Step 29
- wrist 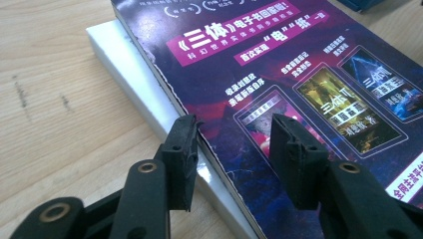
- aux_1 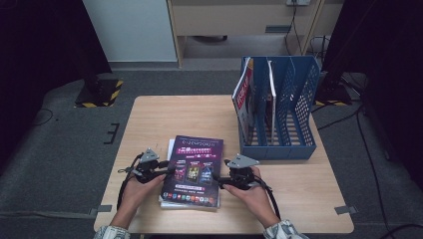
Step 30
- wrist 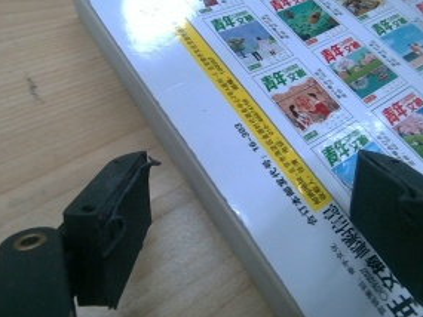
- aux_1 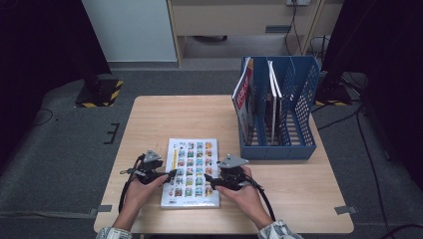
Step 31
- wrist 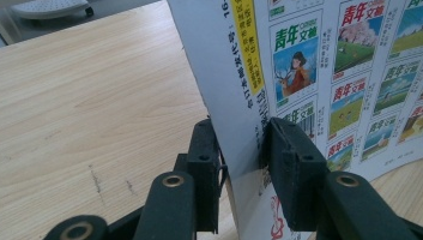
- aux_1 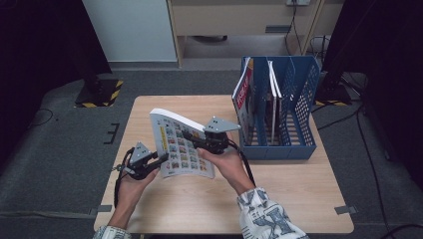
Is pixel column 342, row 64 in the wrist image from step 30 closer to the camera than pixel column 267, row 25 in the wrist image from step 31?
no
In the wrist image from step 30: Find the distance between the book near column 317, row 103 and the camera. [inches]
4.9
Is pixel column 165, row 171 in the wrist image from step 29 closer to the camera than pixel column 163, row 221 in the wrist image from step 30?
yes
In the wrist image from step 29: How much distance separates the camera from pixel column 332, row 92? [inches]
5.2
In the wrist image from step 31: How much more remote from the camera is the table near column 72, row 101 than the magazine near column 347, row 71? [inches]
6.1
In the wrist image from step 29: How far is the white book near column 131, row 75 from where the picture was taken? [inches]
5.1
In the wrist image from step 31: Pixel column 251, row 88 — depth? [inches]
3.3
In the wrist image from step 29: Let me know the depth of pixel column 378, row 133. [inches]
4.5
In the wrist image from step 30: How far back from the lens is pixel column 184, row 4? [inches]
5.5
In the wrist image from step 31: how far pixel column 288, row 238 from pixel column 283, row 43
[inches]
4.3
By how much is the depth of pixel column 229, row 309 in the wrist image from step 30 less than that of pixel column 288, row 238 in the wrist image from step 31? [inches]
1.5
